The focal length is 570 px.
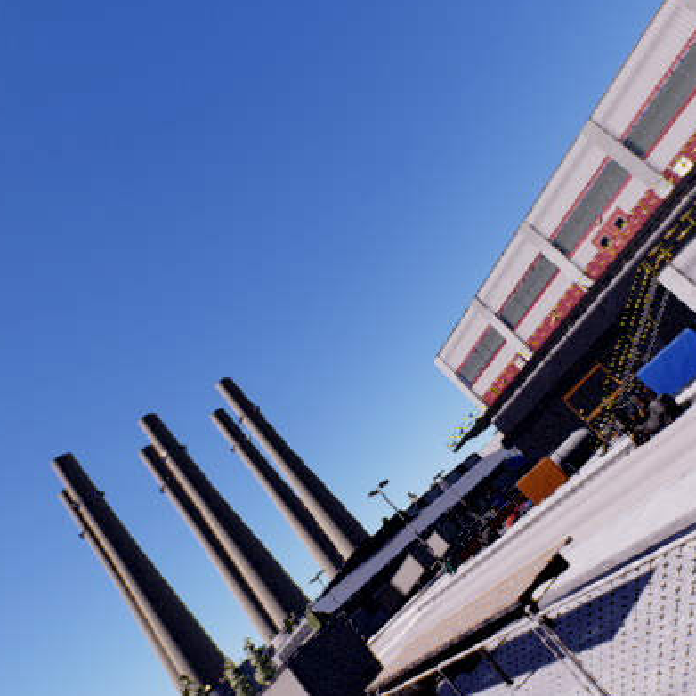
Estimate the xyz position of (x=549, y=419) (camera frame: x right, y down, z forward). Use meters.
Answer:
(16.66, 5.85, 44.89)

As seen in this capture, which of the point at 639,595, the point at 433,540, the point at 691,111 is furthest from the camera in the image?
the point at 433,540

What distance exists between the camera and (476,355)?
1905 inches

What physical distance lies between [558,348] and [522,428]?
783 centimetres

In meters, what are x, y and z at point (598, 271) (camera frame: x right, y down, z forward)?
(17.12, -5.14, 37.00)

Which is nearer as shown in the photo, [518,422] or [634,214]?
[634,214]

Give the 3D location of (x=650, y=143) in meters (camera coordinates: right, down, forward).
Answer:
(17.80, -11.92, 31.87)

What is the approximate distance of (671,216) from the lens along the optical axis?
32.3m

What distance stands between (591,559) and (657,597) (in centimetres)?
414

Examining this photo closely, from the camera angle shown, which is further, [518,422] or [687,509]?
[518,422]

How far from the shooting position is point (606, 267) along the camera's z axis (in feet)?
109

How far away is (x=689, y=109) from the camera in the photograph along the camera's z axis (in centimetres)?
2967

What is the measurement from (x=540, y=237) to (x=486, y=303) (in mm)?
7698

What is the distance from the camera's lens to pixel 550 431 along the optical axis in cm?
4478

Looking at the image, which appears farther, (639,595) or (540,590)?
(540,590)

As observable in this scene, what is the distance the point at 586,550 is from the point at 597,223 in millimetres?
26561

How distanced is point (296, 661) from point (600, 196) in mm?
31340

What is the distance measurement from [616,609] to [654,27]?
31314 mm

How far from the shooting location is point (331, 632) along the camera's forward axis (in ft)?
69.6

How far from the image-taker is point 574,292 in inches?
1536

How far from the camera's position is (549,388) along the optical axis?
1722 inches

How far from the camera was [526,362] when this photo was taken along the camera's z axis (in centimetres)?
4446

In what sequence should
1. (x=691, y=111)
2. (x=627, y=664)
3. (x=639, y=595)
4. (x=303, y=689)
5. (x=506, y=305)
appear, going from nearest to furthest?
1. (x=627, y=664)
2. (x=639, y=595)
3. (x=303, y=689)
4. (x=691, y=111)
5. (x=506, y=305)
